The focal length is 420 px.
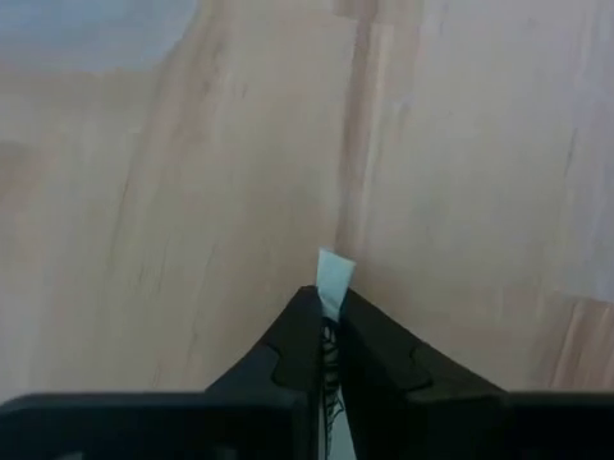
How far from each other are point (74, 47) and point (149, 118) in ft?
0.071

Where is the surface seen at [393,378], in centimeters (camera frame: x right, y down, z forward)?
(1.3, 2.2, 6.2)

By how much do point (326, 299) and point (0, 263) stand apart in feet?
0.240

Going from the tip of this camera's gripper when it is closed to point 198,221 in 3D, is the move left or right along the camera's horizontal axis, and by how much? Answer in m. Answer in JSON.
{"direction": "left", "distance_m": 0.030}

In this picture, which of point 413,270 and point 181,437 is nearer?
point 181,437

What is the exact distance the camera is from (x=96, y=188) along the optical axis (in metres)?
0.089

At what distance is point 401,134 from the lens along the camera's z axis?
9.4 cm

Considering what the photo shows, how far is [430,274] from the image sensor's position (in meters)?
0.097

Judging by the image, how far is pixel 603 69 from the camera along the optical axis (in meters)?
0.097

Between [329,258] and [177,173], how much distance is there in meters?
0.039

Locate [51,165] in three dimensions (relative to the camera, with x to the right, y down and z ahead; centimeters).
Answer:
(-5.6, -1.4, 8.8)

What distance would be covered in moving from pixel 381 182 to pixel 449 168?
1.6cm

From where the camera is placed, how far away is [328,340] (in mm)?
91

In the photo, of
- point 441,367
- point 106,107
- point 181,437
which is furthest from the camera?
point 106,107

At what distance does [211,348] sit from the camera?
0.307 ft

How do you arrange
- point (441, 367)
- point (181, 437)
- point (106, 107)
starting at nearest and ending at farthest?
point (181, 437)
point (441, 367)
point (106, 107)

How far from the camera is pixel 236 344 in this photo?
0.094 metres

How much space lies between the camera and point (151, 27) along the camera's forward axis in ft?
0.290

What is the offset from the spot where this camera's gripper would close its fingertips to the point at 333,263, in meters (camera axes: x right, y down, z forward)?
(0.000, -0.012, -0.015)

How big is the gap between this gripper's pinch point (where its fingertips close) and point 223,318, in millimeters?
30

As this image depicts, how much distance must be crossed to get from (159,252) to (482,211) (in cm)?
7.4

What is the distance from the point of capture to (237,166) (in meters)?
0.092

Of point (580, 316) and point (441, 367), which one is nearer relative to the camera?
point (441, 367)

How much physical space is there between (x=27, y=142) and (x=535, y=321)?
0.403ft

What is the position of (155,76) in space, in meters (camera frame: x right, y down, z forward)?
(-0.033, -0.034, 0.089)

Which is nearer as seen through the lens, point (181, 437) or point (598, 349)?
point (181, 437)
